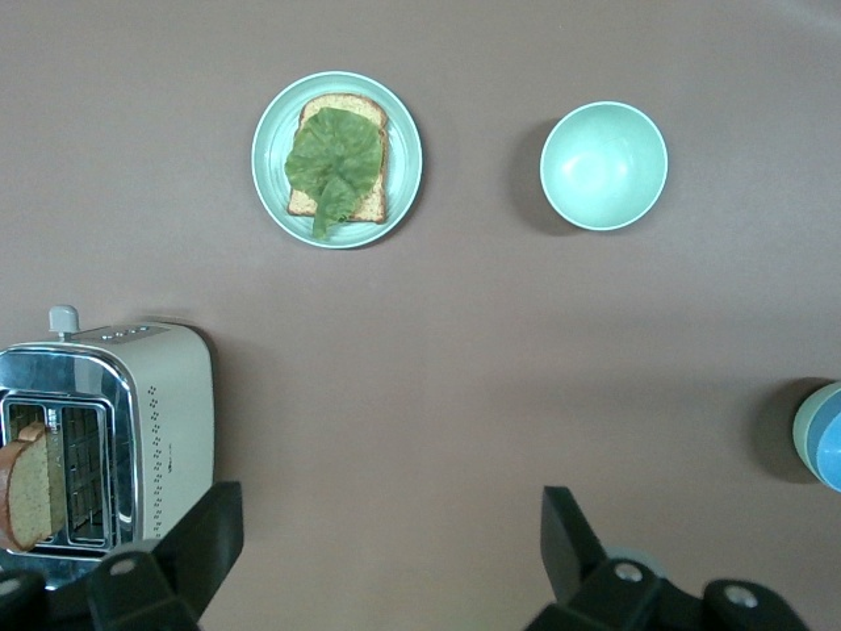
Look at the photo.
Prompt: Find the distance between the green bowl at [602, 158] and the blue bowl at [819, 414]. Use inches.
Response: 14.7 in

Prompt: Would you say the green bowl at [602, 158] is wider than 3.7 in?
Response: yes

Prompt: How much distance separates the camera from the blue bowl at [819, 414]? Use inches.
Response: 22.0 in

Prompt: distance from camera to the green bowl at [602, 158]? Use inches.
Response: 22.9 in

